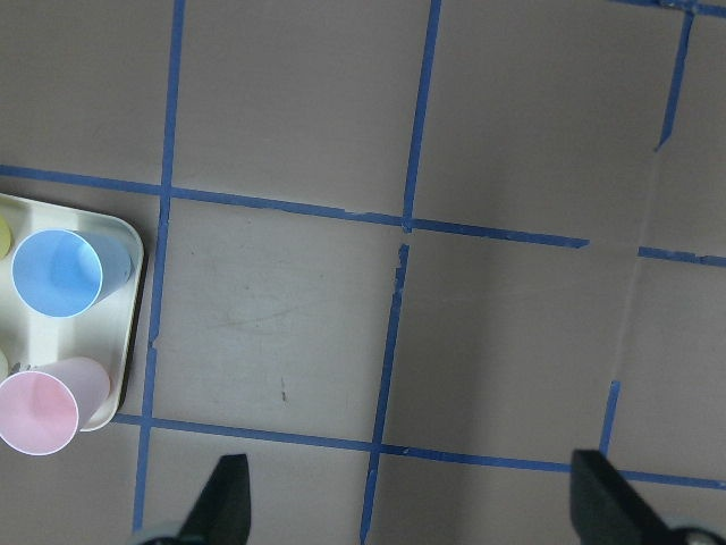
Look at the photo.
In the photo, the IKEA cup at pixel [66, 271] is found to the left of the gripper.
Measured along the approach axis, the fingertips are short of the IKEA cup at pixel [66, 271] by 0.337 m.
